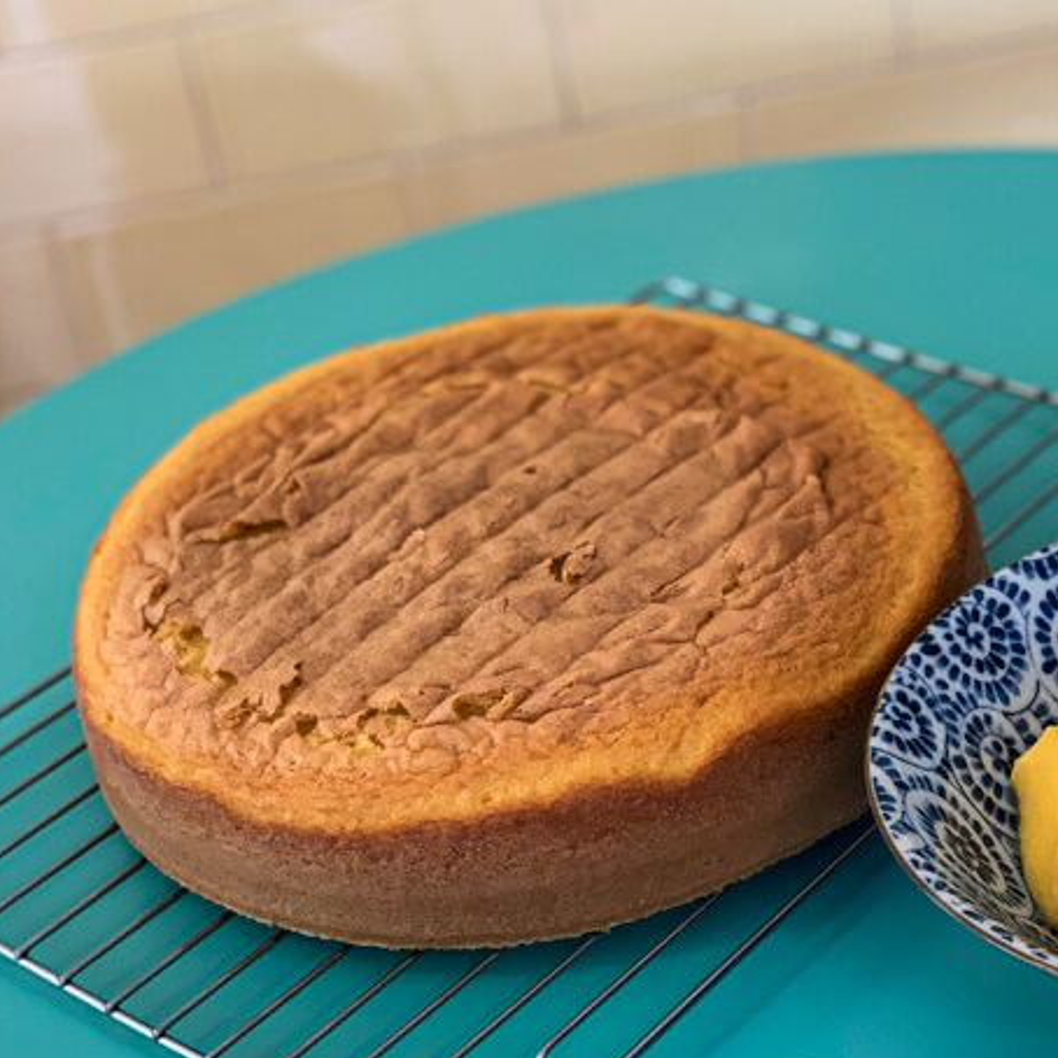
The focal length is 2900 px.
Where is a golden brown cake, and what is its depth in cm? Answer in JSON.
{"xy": [516, 621], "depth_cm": 73.0}
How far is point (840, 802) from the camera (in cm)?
71.4
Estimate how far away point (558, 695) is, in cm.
70.5
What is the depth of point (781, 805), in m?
0.701
